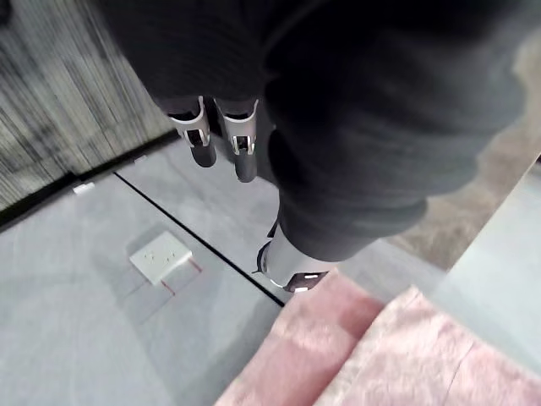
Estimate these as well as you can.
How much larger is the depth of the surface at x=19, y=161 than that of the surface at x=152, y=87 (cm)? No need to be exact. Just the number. 42
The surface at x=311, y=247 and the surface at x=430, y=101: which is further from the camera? surface at x=311, y=247
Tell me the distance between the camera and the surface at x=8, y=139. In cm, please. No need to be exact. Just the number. 48
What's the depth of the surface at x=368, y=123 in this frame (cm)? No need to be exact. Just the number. 5
